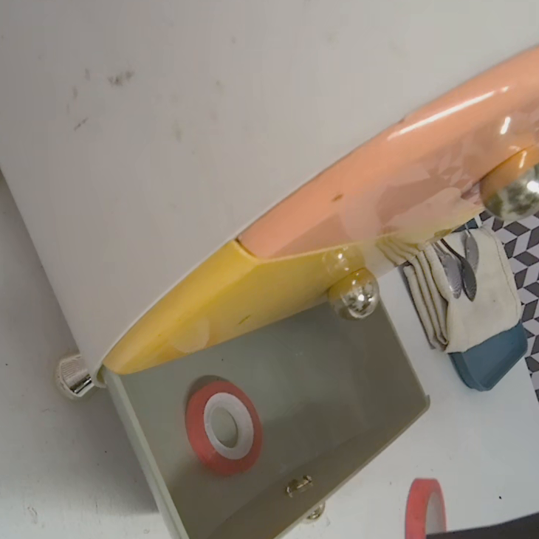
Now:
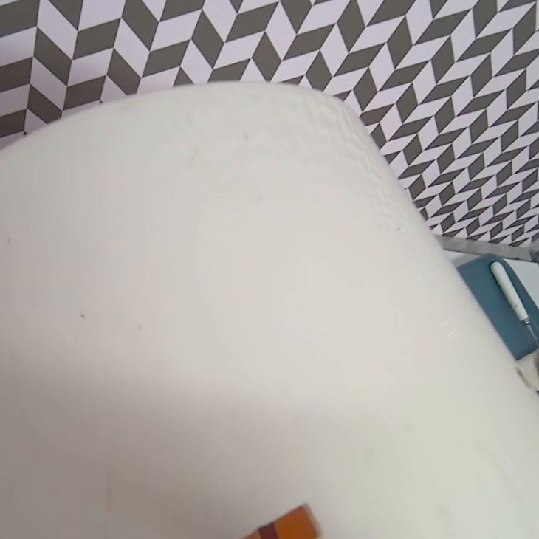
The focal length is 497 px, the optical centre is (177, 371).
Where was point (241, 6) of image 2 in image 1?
out of view
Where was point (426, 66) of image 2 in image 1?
out of view
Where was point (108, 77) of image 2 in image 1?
out of view
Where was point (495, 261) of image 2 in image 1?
hidden
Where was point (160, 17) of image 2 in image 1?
out of view
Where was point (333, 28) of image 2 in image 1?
out of view
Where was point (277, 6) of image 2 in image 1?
out of view
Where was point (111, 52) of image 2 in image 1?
out of view
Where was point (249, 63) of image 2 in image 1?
out of view
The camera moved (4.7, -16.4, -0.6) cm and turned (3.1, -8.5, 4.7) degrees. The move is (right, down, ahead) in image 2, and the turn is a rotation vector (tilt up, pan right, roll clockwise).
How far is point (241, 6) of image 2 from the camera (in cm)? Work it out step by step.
In image 1: out of view, so can't triangulate
Depth ≈ 34.2 cm
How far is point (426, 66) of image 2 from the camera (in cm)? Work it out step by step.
In image 1: out of view, so can't triangulate
Depth ≈ 41.1 cm
